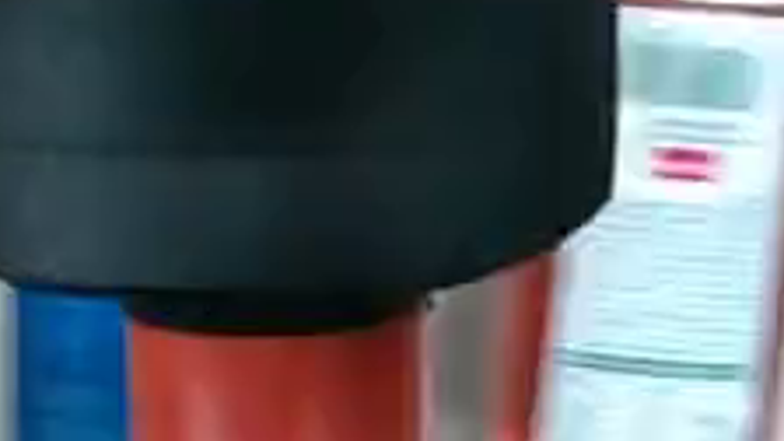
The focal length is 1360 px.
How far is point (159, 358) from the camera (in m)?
0.104
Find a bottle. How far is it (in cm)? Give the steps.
Pixel: (645, 337)
Edge pixels: (503, 327), (780, 368)
Size in pixels = √((780 − 503)² + (368 − 327)²) = 280 px
Real size ≈ 5.6 cm
Distance from the camera = focal length × real size / size in pixels = 1360 × 5.6 / 280 = 27.2 cm
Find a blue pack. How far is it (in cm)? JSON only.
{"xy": [71, 393], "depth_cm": 29.2}
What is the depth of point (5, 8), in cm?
8.8
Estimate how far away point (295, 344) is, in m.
0.102
